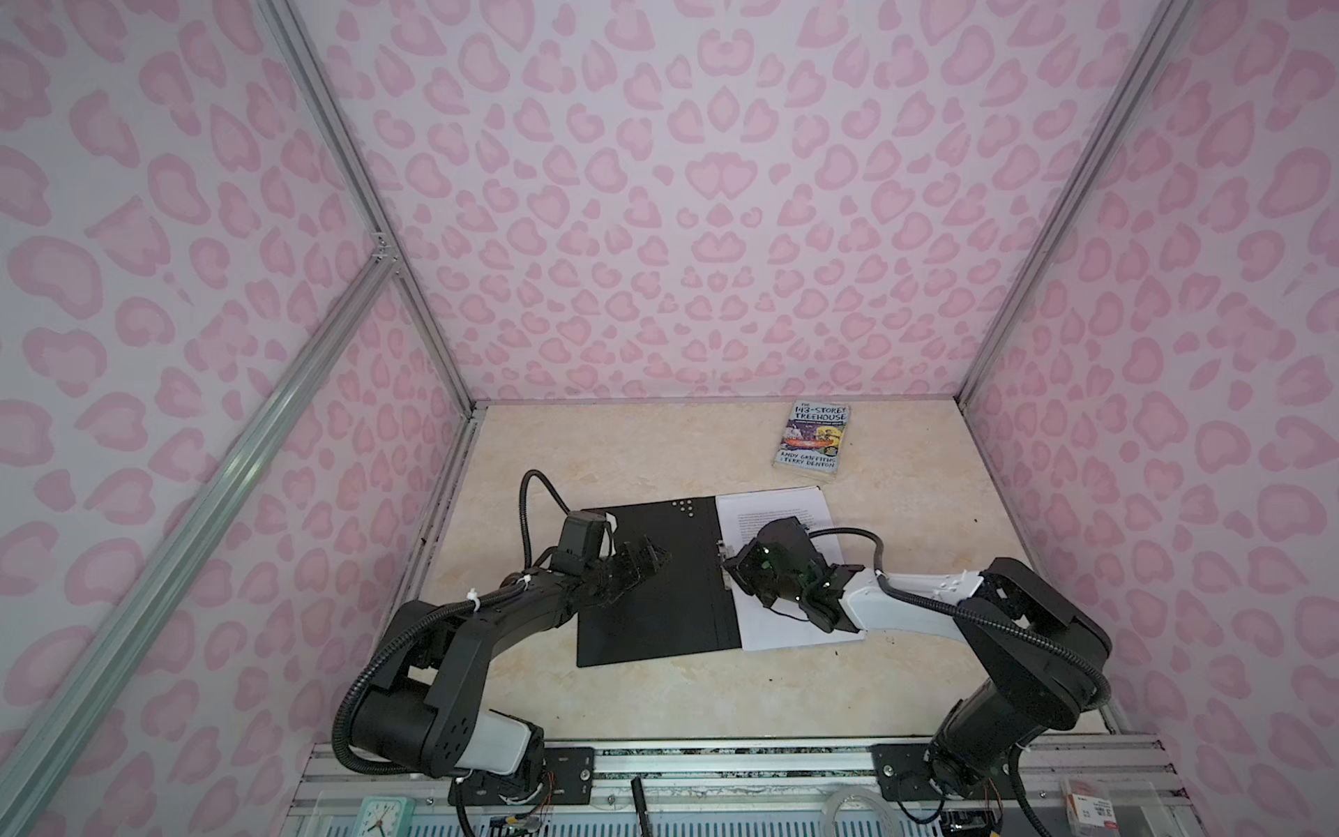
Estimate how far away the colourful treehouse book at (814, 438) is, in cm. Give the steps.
Endpoints: (781, 430), (846, 446)
True size ~ 13.9 cm
Size in pixels = sqrt((846 - 781)**2 + (446 - 430)**2) = 67 px
Focal length ~ 520 px
Depth = focal length * true size / size in pixels = 520 * 13.9 / 67 = 107.9 cm
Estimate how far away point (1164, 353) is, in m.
0.76
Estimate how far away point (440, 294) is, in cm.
105.1
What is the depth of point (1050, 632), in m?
0.48
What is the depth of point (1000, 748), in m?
0.58
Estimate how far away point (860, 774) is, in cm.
75.9
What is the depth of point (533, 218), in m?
0.94
